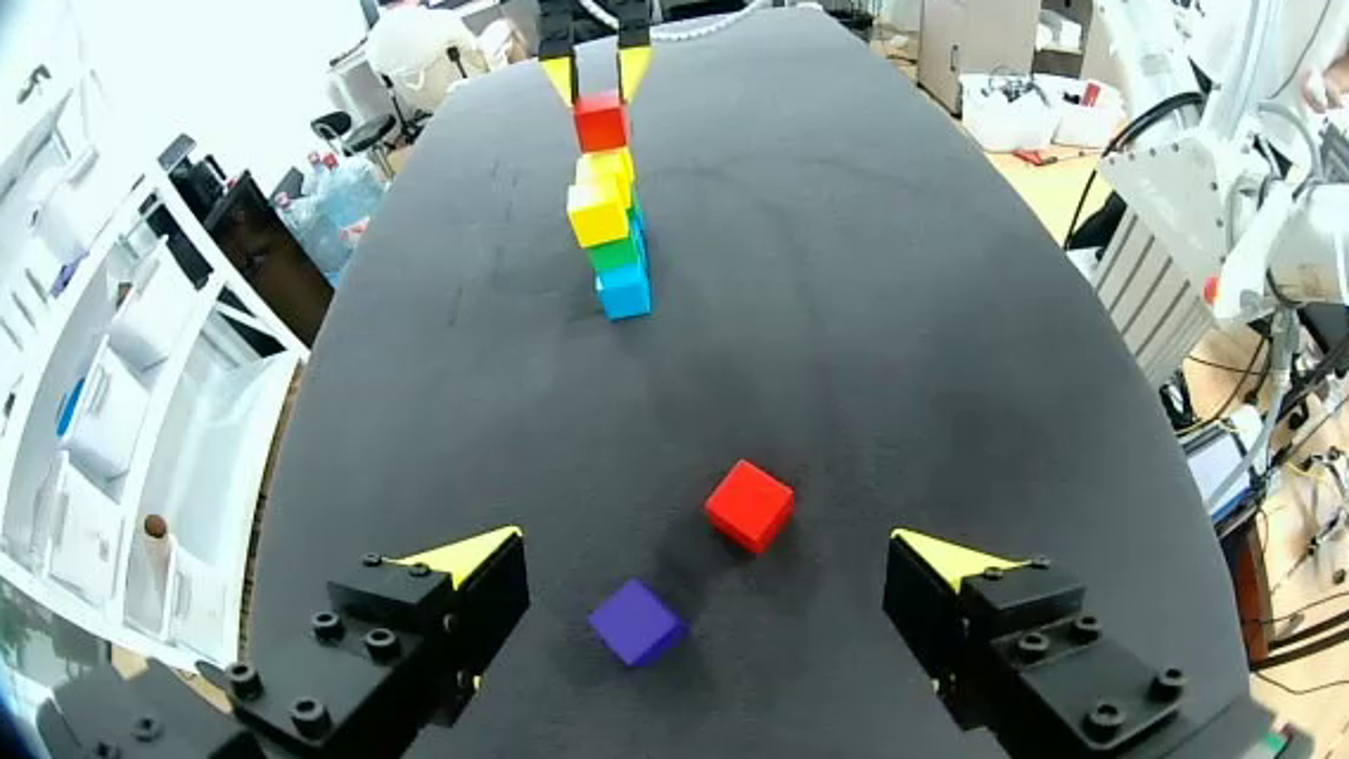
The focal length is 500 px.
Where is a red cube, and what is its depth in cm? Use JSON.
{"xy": [752, 504], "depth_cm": 22.4}
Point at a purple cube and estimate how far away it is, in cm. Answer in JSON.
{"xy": [636, 622], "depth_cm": 19.6}
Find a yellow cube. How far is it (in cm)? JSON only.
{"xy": [593, 202], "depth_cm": 28.1}
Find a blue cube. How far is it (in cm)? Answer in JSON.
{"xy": [624, 297], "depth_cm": 32.7}
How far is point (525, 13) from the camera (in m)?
2.152
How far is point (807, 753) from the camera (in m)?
0.172
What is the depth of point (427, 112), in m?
1.755
